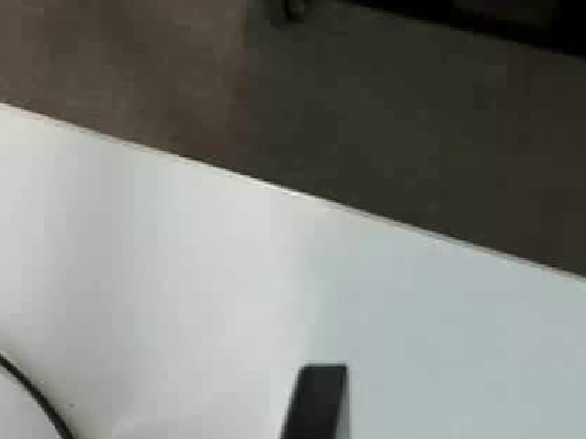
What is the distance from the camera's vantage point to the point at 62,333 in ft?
1.877

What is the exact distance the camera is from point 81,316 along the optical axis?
1.871 feet

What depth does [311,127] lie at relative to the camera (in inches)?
53.83

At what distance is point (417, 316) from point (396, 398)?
0.146ft

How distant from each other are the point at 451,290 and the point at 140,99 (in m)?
0.947

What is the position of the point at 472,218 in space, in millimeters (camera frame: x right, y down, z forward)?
(232, -2, 1322)

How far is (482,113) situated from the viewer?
132.2cm

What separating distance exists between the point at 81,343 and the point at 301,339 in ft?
0.390

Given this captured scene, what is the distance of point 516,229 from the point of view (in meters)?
1.310

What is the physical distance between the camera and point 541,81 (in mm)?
1307

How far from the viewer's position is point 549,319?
1.706 ft

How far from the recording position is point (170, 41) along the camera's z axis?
4.619 feet

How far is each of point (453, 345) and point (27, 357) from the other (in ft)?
0.752

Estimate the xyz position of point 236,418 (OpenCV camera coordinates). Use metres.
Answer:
(-0.029, 0.106, 0.551)

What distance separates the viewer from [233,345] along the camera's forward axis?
1.815 feet

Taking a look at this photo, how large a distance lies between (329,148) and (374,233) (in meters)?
0.829

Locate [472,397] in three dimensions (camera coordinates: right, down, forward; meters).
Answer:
(0.093, 0.093, 0.527)
